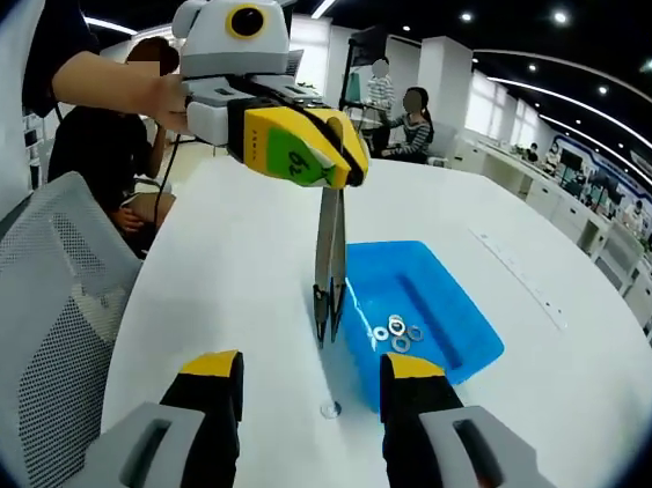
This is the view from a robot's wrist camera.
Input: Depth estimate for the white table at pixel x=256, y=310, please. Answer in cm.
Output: Roughly 22.9 cm.
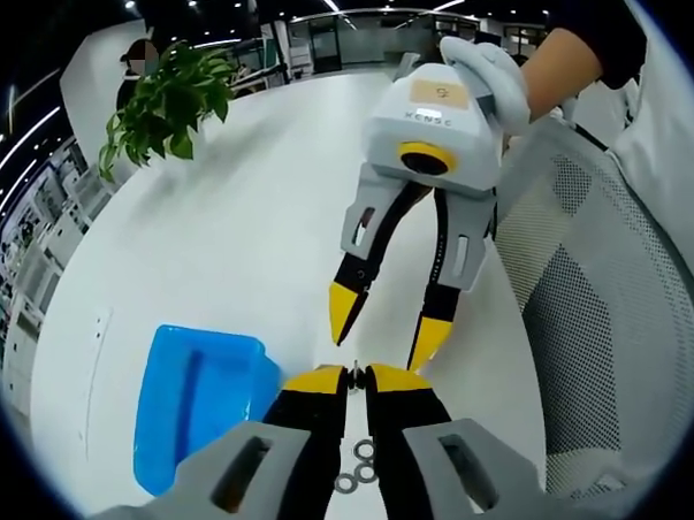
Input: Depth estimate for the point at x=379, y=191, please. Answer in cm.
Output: Roughly 15.3 cm.
